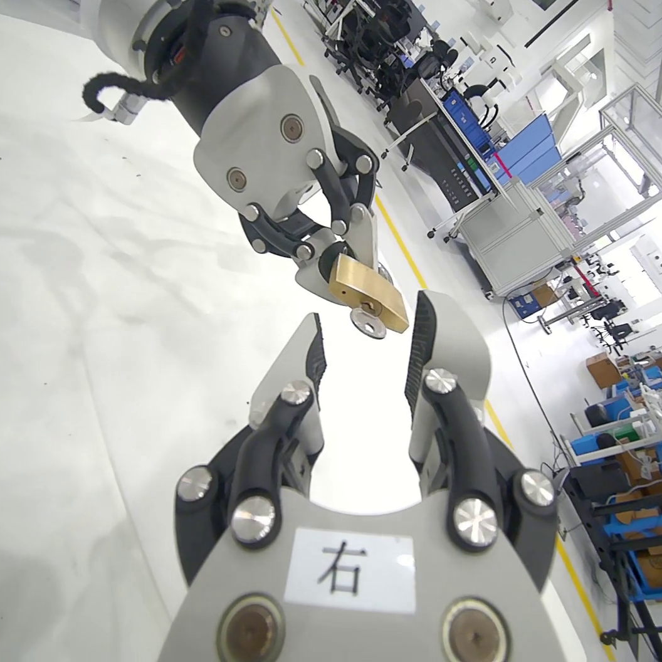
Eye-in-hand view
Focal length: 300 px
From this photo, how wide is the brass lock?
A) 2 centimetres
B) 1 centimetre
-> A)
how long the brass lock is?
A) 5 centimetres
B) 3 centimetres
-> A)
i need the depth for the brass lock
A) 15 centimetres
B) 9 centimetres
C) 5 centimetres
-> A)
